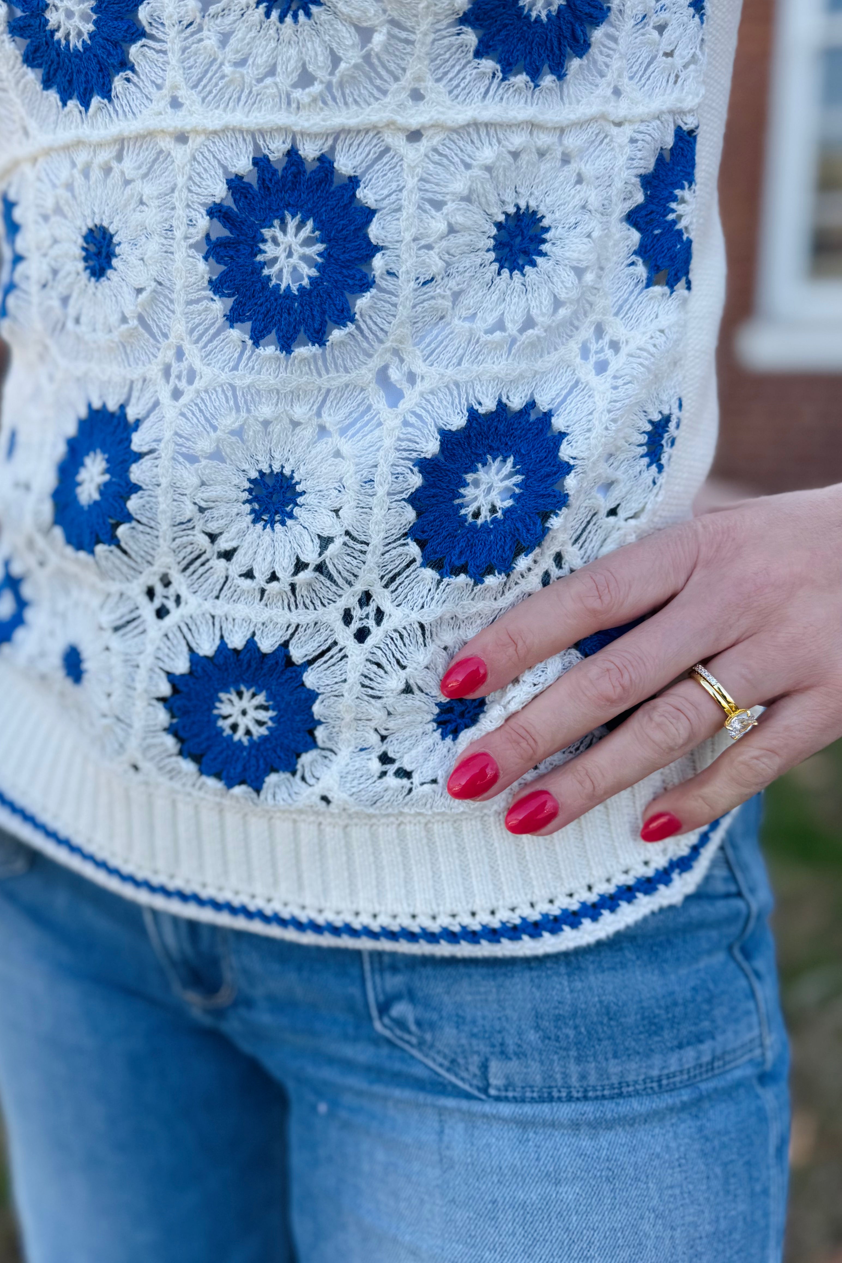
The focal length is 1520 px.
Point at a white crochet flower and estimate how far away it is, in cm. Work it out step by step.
Location: (102, 250)
Endpoints: (100, 346), (102, 152)
Span in pixels = √((102 - 100)² + (346 - 152)²) = 194 px
Real span ≈ 6.5 cm
Depth = focal length × real span / span in pixels = 1520 × 6.5 / 194 = 50.9 cm
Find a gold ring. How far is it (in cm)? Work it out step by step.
Location: (726, 702)
Endpoints: (696, 663), (746, 731)
Span in pixels = √((746 - 696)² + (731 - 663)²) = 84 px
Real span ≈ 2.9 cm
Depth = focal length × real span / span in pixels = 1520 × 2.9 / 84 = 52.5 cm
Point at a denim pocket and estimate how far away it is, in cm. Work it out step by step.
Location: (593, 1004)
Endpoints: (385, 1034), (771, 970)
Span in pixels = √((771 - 385)² + (1034 - 970)²) = 391 px
Real span ≈ 13.7 cm
Depth = focal length × real span / span in pixels = 1520 × 13.7 / 391 = 53.3 cm
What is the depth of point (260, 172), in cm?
48.3
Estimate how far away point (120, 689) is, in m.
0.536
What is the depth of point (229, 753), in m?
0.532
